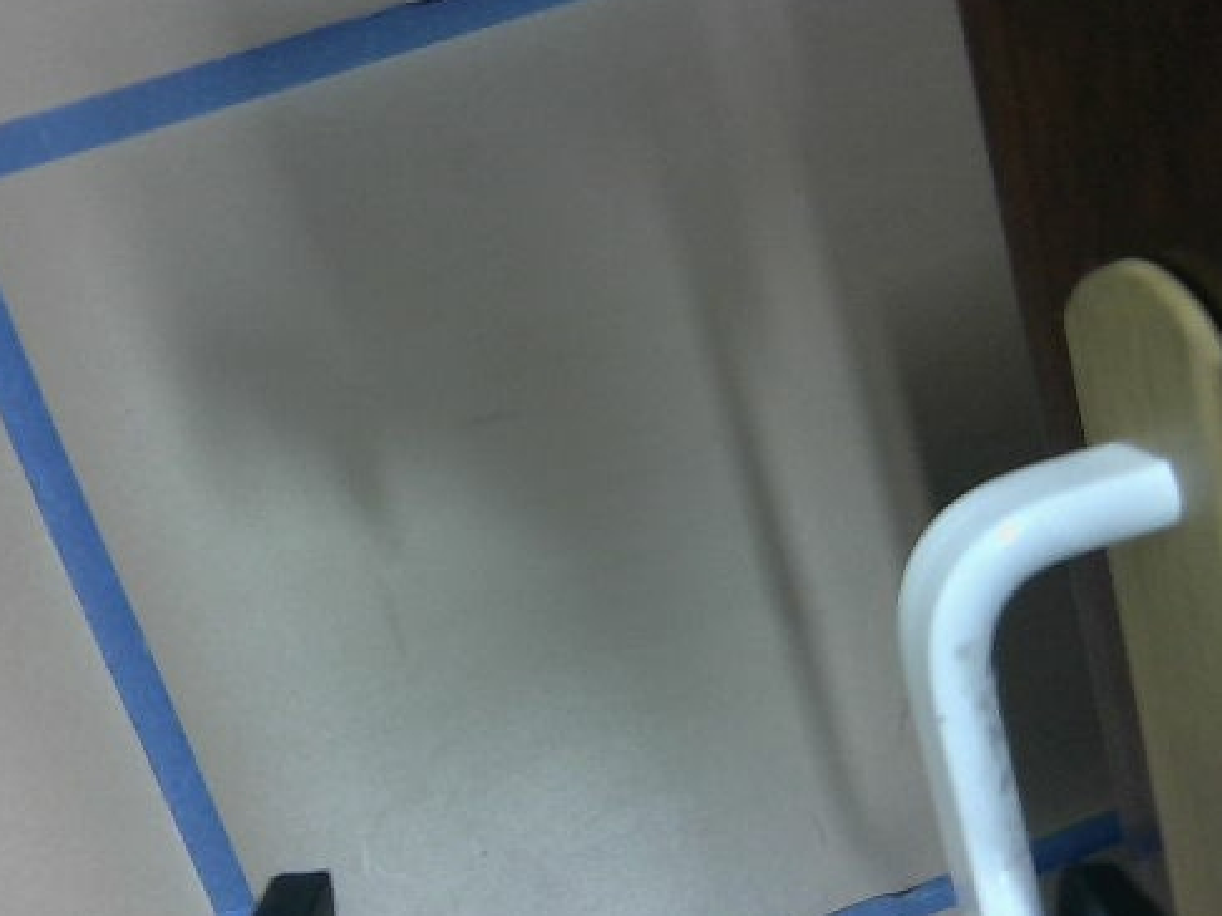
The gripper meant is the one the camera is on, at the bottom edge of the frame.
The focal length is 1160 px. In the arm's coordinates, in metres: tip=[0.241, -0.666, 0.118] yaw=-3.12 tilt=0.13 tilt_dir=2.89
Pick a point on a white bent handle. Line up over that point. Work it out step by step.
White bent handle: pixel (992, 698)
Where the gripper would land: (584, 639)
Gap right in the image ≈ 0.034 m
Gap up in the image ≈ 0.032 m (measured parallel to the ground, though from here the point appears below the landing spot)
Image right, in the arm's axes = (cos(yaw), sin(yaw)) = (cos(-3.12), sin(-3.12)) = (-1.000, -0.022)
Image up, in the arm's axes = (-sin(yaw), cos(yaw)) = (0.022, -1.000)
Move = gap right × image right + gap up × image up = 0.034 × (-1.000, -0.022) + 0.032 × (0.022, -1.000) = (-0.033, -0.033) m
Goal = tip + move = (0.241, -0.666) + (-0.033, -0.033) = (0.208, -0.699) m
Distance to move = √((-0.033)² + (-0.033)²) = 0.047 m
Lined up to begin with (within 0.02 m)? 0.047 ≥ 0.02, so no
